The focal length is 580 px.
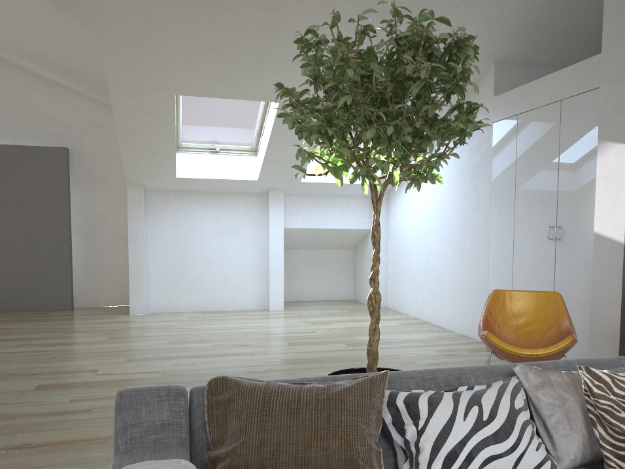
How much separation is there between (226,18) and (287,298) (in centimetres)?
511

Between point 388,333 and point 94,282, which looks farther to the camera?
point 94,282

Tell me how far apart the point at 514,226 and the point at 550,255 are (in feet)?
2.01

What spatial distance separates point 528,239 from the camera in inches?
203

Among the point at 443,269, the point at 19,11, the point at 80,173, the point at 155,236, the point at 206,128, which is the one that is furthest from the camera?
the point at 80,173

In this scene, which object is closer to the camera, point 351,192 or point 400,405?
point 400,405

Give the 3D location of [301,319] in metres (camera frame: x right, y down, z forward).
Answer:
(-0.14, 1.10, 7.45)

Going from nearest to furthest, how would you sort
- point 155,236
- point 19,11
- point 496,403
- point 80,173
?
point 496,403 → point 19,11 → point 155,236 → point 80,173

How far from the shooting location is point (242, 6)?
4.96 meters

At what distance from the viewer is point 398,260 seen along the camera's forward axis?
8206 millimetres

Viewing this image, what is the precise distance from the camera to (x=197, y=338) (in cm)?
617

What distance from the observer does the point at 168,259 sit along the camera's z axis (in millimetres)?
8097

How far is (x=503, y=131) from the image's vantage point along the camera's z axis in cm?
561

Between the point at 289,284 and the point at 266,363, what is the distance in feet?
14.2

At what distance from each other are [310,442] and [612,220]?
3243 mm

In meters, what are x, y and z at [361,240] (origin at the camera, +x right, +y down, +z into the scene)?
(0.78, 0.09, 9.19)

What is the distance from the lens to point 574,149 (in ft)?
15.0

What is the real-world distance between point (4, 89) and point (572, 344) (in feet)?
26.4

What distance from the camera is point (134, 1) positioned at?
4.85 m

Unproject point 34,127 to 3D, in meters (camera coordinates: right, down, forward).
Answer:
(-3.85, -1.46, 8.51)

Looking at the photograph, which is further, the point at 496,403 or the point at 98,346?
the point at 98,346

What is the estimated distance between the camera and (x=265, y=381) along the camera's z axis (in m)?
1.75

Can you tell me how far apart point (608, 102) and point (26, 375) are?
4.81m
